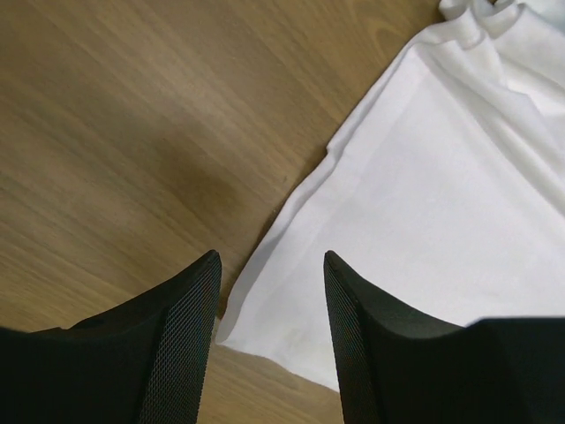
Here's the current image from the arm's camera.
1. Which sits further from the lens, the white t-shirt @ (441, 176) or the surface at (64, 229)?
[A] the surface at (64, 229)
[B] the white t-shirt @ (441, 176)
B
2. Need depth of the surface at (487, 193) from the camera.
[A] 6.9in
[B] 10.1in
B
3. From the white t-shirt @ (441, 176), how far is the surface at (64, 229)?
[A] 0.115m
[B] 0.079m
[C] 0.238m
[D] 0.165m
C
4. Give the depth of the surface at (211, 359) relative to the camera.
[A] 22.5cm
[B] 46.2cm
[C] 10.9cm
A
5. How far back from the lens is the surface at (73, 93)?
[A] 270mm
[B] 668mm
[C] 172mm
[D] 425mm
C
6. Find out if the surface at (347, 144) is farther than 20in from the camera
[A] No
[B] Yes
A
